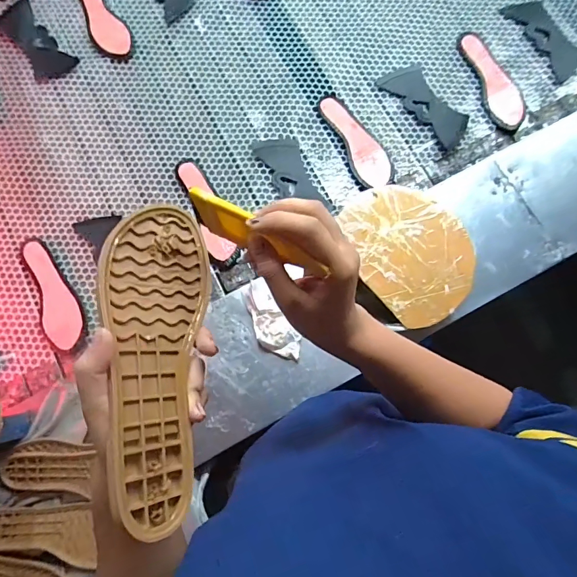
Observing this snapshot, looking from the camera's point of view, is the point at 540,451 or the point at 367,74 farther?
the point at 367,74

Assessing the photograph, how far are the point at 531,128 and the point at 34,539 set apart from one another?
3.768 feet

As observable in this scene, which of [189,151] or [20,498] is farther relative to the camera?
[189,151]

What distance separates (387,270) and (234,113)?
46.5 cm

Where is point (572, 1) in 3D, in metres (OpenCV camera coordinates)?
(0.628, -0.635, 0.890)

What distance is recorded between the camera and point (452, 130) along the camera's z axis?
80.8 cm

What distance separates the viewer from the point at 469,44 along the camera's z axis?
2.803 feet

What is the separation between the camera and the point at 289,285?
0.947 feet

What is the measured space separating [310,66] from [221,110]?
0.211 metres

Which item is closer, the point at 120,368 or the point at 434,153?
the point at 120,368

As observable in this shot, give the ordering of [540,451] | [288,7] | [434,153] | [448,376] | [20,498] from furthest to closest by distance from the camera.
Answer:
1. [288,7]
2. [434,153]
3. [20,498]
4. [448,376]
5. [540,451]

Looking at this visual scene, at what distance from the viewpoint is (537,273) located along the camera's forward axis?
708 millimetres

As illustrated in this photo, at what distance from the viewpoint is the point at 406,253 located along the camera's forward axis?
2.130 feet

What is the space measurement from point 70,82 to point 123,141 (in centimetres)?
18.6

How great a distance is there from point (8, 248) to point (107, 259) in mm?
630

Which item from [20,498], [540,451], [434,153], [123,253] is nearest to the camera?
[540,451]

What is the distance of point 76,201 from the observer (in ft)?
2.595

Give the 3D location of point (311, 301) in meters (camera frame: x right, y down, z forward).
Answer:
(0.017, 0.010, 0.289)

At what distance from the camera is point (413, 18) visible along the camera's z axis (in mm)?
875

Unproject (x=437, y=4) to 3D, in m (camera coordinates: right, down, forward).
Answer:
(0.329, -0.630, 0.887)

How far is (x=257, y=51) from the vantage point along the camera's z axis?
2.788ft

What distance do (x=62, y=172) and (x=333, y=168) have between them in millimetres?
554

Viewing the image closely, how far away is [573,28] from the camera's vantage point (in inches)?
33.88
